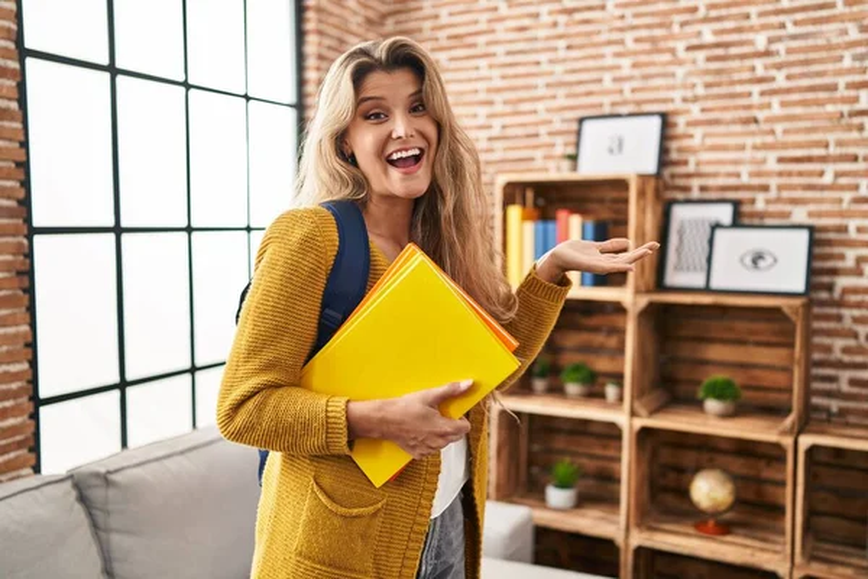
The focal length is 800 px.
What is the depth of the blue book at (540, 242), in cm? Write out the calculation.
Edge pixels: (538, 220), (537, 260)
Actual size ≈ 17.9 cm
Size in pixels = √((538 − 537)² + (260 − 220)²) = 40 px
Depth = focal length × actual size ÷ size in pixels = 800 × 17.9 ÷ 40 = 358.0 cm
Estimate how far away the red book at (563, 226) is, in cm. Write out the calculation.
Edge pixels: (563, 208), (561, 243)
Actual size ≈ 15.0 cm
Size in pixels = √((563 − 561)² + (243 − 208)²) = 35 px
Depth = focal length × actual size ÷ size in pixels = 800 × 15.0 ÷ 35 = 342.9 cm
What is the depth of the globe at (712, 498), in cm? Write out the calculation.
Edge pixels: (712, 468), (712, 536)
Actual size ≈ 27.6 cm
Size in pixels = 536 − 468 = 68 px
Depth = focal length × actual size ÷ size in pixels = 800 × 27.6 ÷ 68 = 324.7 cm
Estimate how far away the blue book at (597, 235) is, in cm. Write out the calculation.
Edge pixels: (595, 220), (594, 286)
Actual size ≈ 28.5 cm
Size in pixels = √((595 − 594)² + (286 − 220)²) = 66 px
Depth = focal length × actual size ÷ size in pixels = 800 × 28.5 ÷ 66 = 345.5 cm
